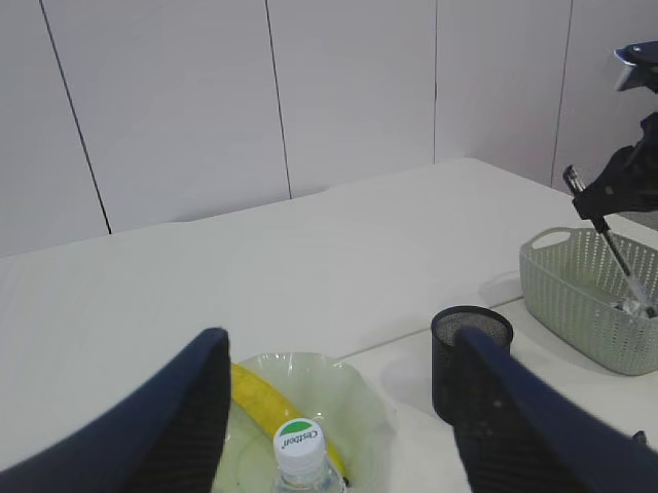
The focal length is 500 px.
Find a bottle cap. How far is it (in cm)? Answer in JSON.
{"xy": [300, 451], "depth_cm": 31.3}
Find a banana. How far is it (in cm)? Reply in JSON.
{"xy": [261, 401], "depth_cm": 53.5}
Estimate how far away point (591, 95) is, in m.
1.392
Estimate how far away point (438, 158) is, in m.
1.292
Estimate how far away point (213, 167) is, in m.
1.082
